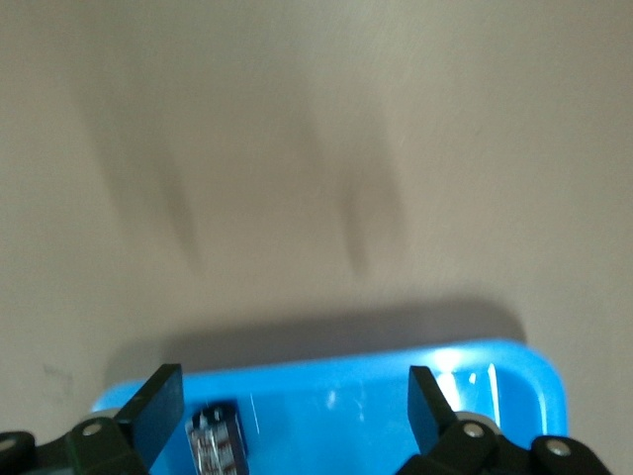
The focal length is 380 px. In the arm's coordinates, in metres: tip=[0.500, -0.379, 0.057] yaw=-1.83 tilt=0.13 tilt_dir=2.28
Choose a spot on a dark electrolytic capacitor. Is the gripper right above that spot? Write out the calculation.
Dark electrolytic capacitor: at (214, 429)
Spot straight below the gripper: (310, 325)
Gap right in the image ≈ -0.057 m
Gap up in the image ≈ -0.059 m
Image right, in the arm's axes = (cos(yaw), sin(yaw)) = (cos(-1.83), sin(-1.83)) = (-0.256, -0.967)
Image up, in the arm's axes = (-sin(yaw), cos(yaw)) = (0.967, -0.256)
Move = gap right × image right + gap up × image up = -0.057 × (-0.256, -0.967) + (-0.059) × (0.967, -0.256) = (-0.042, 0.070) m
New position = tip + move = (0.500, -0.379) + (-0.042, 0.070) = (0.458, -0.309) m
Length of the move = √((-0.042)² + 0.070²) = 0.082 m
Lined up (within 0.02 m)? 0.082 ≥ 0.02, so no
